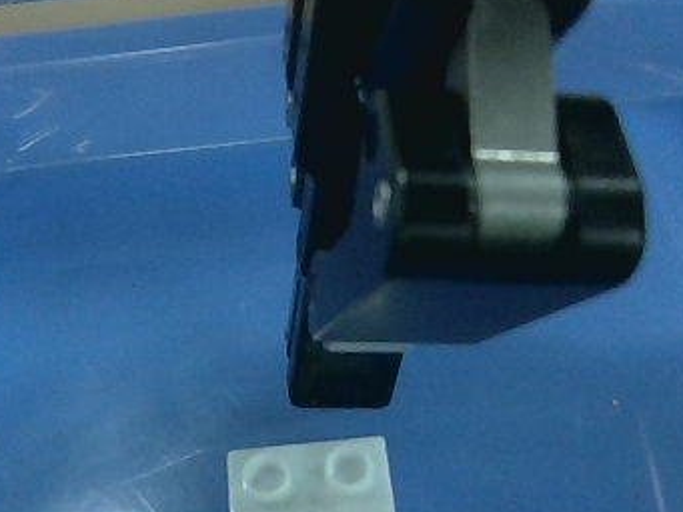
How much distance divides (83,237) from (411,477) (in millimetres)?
109

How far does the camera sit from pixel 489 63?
0.329 ft

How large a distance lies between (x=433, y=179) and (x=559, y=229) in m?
0.013

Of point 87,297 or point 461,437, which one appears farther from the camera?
point 87,297

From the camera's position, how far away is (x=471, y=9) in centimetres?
10.3

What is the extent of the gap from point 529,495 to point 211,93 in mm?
134

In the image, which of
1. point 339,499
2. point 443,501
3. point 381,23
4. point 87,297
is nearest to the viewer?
point 381,23

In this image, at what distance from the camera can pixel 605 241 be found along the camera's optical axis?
9.5cm

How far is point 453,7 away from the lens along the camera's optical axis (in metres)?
0.104

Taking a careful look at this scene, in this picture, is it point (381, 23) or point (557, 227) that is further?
point (381, 23)

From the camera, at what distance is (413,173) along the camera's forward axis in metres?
0.094

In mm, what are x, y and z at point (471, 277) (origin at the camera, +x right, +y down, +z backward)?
(13, 2, -97)

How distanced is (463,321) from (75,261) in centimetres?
15.2

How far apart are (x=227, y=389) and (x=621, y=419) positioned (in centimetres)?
8.9

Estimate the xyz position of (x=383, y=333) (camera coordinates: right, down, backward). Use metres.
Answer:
(0.006, 0.010, -0.127)

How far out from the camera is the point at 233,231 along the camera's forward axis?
246mm

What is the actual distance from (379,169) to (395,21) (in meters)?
0.020

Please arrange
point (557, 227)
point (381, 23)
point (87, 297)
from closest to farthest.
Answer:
point (557, 227) → point (381, 23) → point (87, 297)

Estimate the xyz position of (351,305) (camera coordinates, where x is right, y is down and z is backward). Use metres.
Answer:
(0.001, 0.006, -0.113)

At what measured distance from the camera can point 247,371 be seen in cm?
22.0

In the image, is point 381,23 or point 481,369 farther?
point 481,369

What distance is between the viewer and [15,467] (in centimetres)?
20.6

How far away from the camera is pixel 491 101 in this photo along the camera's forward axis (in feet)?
0.323
